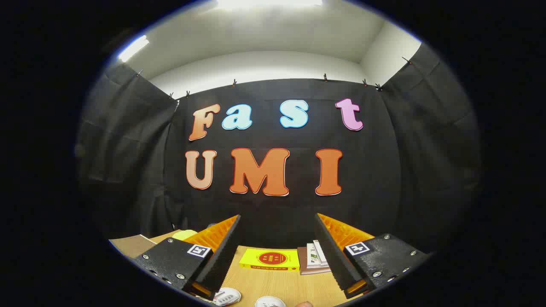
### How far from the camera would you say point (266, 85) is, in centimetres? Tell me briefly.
In camera coordinates, point (266, 85) has a depth of 99.7cm.

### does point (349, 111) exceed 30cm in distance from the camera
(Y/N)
Y

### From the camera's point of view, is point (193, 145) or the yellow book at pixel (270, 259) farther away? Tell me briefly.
Of the two, the yellow book at pixel (270, 259) and point (193, 145), the farther is point (193, 145).

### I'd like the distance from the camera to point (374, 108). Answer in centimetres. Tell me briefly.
From where the picture was taken, point (374, 108) is about 81.9cm away.

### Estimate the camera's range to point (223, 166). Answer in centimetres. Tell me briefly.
Seen from the camera, point (223, 166) lies at a depth of 88.2cm.

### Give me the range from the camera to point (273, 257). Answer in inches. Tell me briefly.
Point (273, 257) lies at roughly 19.5in from the camera.

